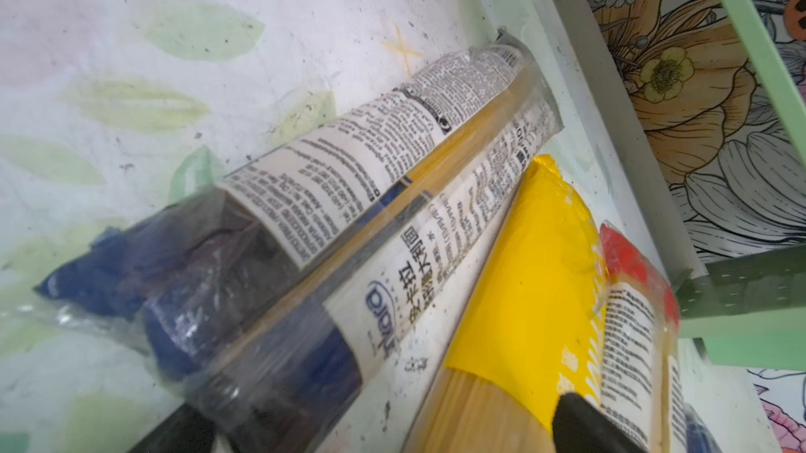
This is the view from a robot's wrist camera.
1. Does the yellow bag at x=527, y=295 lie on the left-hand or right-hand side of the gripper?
Right
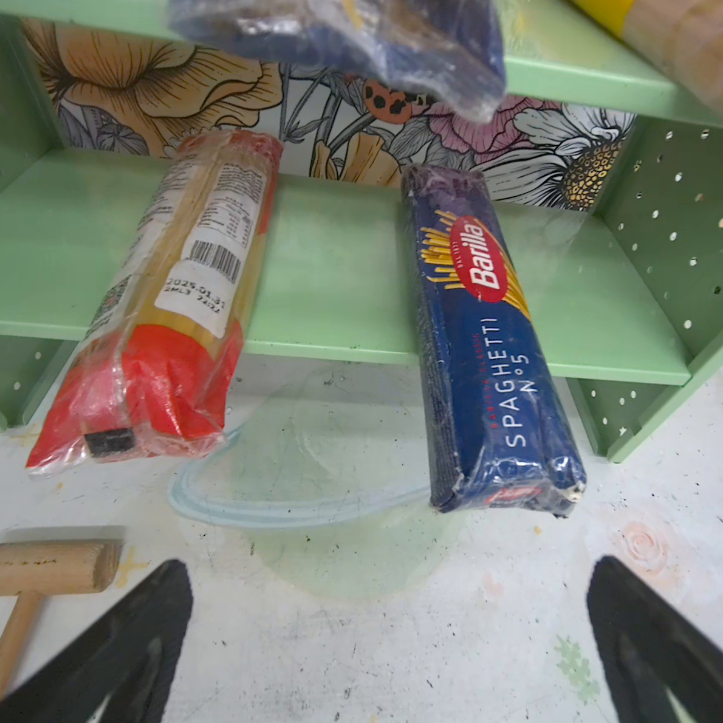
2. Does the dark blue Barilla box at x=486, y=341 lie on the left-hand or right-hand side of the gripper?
Right
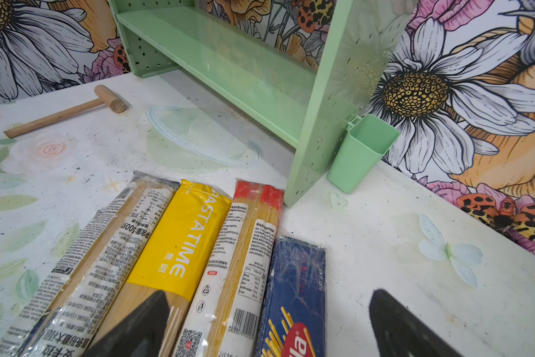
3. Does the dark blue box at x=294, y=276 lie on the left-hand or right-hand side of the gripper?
Right
